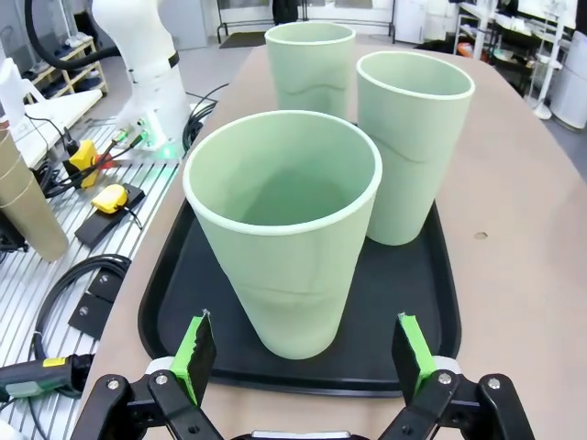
the depth at the tray at [404, 303] in centimeters? A rough figure will do.
Answer: The tray at [404, 303] sits about 26 centimetres away.
How far back from the lens is pixel [559, 188] in centimeters? A rough figure will do.
Answer: Maybe 35 centimetres.
Could you check which is nearer to the camera, pixel [125, 261] or pixel [295, 73]?
Answer: That would be pixel [295, 73].
What's the camera's distance to pixel [192, 367] in centimeters? A rough figure will do.
Answer: About 10 centimetres from the camera.
What distance separates pixel [213, 229] from the camera in centimeters? A rough figure will do.
Answer: About 12 centimetres.
is pixel [466, 66] closer than 90 centimetres to the camera
Yes or no?
Answer: yes
